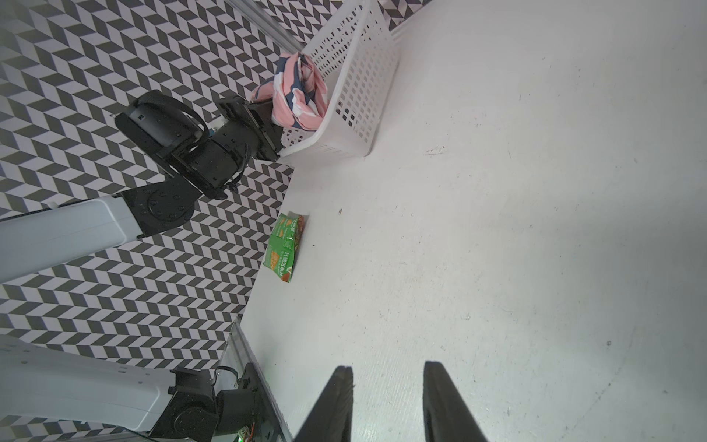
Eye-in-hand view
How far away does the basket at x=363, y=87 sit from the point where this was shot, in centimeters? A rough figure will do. 37
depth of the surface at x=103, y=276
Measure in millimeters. 529
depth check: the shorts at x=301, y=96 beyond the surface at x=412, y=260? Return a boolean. true
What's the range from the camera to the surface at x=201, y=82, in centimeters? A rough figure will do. 59
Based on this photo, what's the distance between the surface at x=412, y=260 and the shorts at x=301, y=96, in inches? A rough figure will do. 11
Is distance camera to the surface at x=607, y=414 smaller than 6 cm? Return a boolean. false
